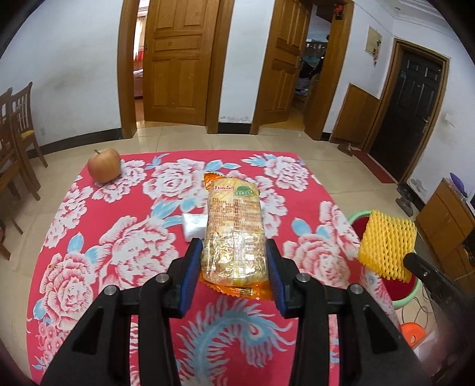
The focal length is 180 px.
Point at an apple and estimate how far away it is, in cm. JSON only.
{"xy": [104, 165], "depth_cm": 26.4}
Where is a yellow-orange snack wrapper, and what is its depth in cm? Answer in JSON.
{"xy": [233, 225], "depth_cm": 12.0}
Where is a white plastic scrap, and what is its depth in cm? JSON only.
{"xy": [193, 225], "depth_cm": 22.2}
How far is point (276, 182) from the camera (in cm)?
36.0
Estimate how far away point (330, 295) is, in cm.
6.5
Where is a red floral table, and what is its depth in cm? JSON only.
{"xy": [118, 237], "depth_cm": 21.6}
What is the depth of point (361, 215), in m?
0.35
